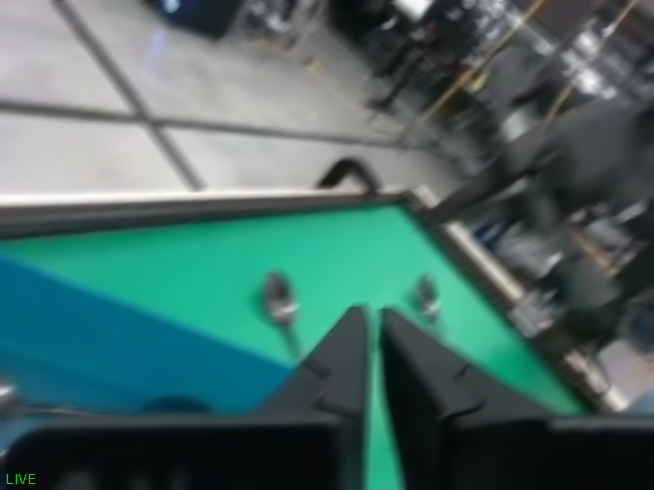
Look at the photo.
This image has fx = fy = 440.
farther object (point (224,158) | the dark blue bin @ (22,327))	Point (224,158)
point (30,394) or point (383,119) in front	Point (30,394)
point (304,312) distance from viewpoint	0.5 m
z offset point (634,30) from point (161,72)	1.5 m
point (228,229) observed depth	0.5 m
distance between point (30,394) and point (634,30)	5.1 m
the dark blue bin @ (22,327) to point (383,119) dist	4.3 m
